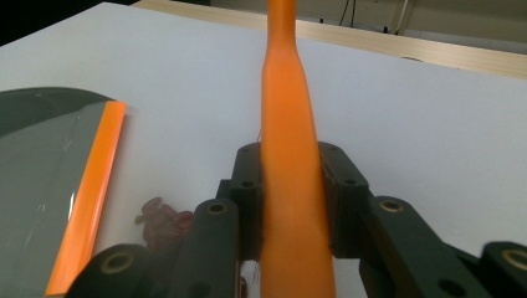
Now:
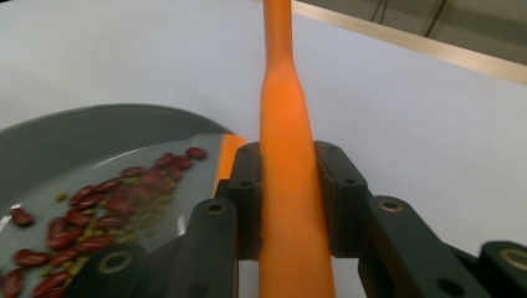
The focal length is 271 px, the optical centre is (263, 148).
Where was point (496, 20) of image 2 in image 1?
out of view
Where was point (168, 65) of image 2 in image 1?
[123, 93]
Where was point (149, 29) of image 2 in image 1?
[108, 62]
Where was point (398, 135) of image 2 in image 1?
[324, 129]
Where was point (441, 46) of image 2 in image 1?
[383, 37]
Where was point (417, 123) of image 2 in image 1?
[343, 116]
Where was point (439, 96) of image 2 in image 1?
[367, 87]
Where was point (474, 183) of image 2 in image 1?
[387, 163]
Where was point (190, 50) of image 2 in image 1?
[144, 76]
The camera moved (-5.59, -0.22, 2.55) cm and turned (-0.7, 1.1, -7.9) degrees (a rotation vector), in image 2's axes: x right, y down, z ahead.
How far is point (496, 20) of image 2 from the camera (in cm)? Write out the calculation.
Same point in image 1: out of view, so can't triangulate
Depth by eye: about 105.0 cm
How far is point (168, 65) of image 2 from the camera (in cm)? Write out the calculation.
Same point in image 1: (123, 93)
Lens distortion: small
Without the rotation = (123, 93) rotated by (0.7, -1.1, 7.9) degrees = (125, 70)
Shift in x = 125 - 168 = -43 px
Pixels from centre = 125 - 263 = -138 px
Depth = (focal length * move right - pixels from centre * move ahead) / shift = (271 * (-5.59) - (-138) * 2.55) / (-43) = (-1514.89 - (-351.9)) / (-43) = -1162.99 / (-43) = 27.0 cm
